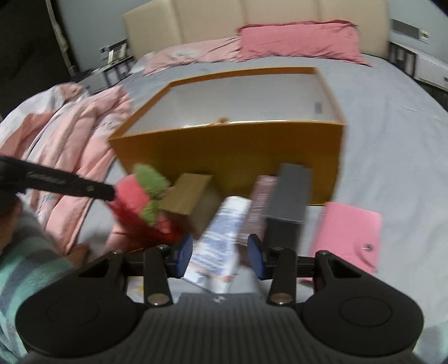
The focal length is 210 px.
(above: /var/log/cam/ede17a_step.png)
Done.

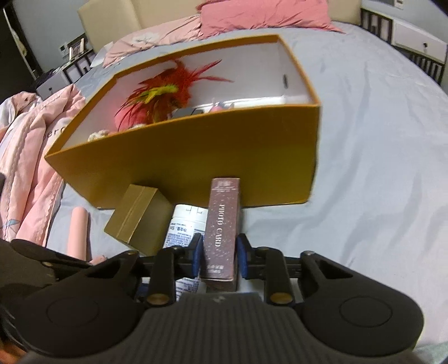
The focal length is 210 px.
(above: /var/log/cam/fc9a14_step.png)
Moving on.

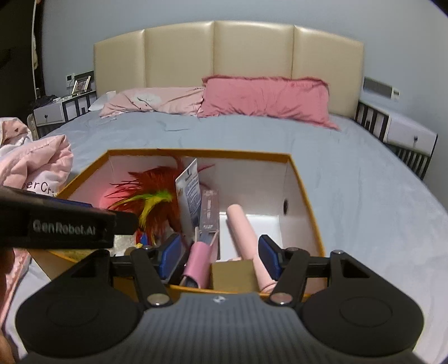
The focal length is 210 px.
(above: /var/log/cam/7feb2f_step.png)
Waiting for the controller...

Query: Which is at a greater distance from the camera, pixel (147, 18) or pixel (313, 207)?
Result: pixel (147, 18)
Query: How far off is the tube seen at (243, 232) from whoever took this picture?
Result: 27.0 centimetres
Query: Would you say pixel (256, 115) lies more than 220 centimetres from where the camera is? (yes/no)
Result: no
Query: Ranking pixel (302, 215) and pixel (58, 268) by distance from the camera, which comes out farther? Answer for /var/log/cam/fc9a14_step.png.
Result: pixel (302, 215)
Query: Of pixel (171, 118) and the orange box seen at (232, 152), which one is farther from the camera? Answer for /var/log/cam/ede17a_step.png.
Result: pixel (171, 118)
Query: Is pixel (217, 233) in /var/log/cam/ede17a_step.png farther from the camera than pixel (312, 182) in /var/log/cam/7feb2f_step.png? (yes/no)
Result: no
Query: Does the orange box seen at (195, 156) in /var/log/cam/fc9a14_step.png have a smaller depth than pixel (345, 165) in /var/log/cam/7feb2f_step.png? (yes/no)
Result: yes
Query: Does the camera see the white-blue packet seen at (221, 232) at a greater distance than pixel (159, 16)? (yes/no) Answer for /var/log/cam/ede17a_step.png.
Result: no
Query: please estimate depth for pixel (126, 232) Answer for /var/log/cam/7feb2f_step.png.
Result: 15.5 centimetres
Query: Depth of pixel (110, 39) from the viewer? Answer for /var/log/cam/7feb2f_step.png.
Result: 106.7 centimetres
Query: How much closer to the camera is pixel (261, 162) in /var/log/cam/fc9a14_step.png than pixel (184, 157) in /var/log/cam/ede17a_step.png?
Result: 7.9 centimetres
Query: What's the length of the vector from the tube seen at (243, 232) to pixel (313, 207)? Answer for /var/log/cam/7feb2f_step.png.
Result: 18.8 centimetres
